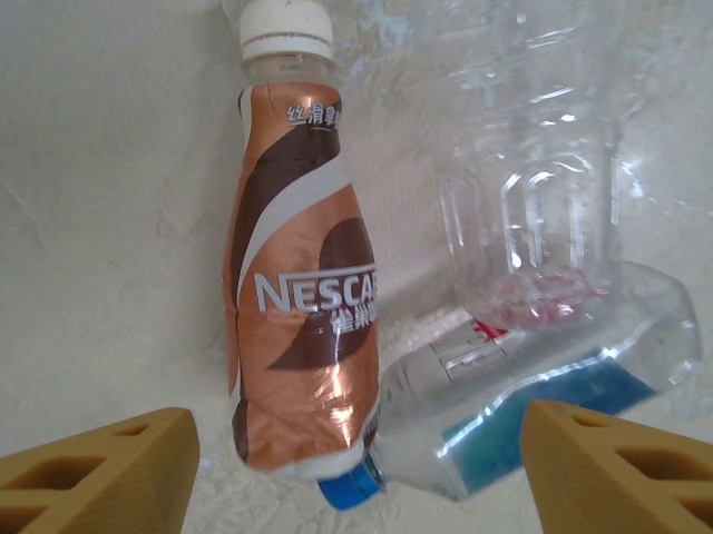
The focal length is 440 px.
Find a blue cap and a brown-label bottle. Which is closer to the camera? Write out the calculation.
Blue cap: at (345, 492), depth: about 18.0 cm
Brown-label bottle: at (298, 272), depth: about 14.0 cm
Depths: 14.0 < 18.0
Closer: brown-label bottle
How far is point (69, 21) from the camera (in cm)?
16.0
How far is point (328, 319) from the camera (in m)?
0.14
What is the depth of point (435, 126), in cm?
18.2
